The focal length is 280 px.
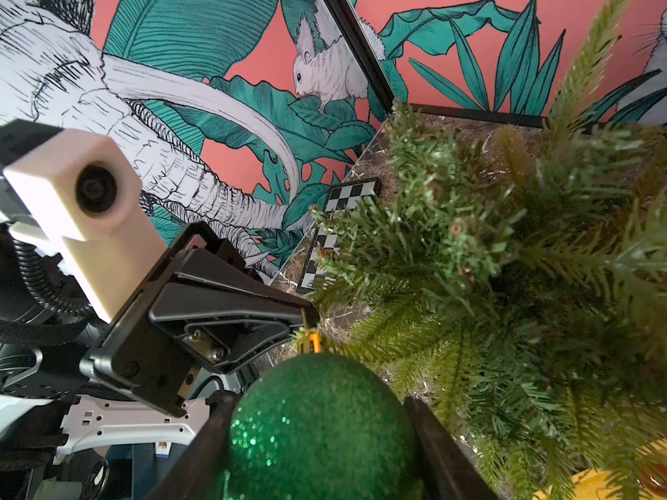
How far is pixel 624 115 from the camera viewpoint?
0.449m

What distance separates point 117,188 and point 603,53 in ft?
0.875

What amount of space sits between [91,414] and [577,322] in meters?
0.560

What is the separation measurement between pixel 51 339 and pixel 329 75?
711mm

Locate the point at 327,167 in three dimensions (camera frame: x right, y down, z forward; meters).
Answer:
(-0.021, -0.215, 0.792)

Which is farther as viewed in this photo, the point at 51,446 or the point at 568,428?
the point at 51,446

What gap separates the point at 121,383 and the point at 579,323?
0.201m

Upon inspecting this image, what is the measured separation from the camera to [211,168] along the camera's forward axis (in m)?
0.610

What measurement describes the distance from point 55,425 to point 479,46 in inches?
33.62

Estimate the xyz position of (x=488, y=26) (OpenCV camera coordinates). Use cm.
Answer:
(24.7, -33.5, 47.6)

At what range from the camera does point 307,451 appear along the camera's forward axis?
0.205ft

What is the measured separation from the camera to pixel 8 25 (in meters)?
0.372

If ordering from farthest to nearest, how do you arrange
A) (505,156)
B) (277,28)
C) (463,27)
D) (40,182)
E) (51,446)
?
(277,28), (463,27), (51,446), (505,156), (40,182)

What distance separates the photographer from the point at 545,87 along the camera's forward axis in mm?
493

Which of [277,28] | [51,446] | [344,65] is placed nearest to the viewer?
[51,446]

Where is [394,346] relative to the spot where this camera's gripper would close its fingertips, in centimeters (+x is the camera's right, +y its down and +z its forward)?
(4.0, -0.2, 6.6)

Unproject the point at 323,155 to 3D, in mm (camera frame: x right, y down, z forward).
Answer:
(-30, -237, 766)

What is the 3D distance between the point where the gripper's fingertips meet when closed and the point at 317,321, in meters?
0.046

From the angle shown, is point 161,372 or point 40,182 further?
point 161,372

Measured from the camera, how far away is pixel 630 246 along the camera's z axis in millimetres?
110

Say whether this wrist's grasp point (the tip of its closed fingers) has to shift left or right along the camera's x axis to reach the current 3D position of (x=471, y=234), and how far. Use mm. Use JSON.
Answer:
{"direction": "right", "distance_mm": 44}

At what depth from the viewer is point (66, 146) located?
97 millimetres

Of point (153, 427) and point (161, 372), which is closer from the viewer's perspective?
point (161, 372)

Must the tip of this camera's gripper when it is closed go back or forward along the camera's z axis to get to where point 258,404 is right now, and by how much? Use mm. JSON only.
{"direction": "back", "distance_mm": 23}

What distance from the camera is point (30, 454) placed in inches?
12.50

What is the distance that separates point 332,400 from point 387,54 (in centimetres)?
76.3

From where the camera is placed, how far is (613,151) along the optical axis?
0.367 ft
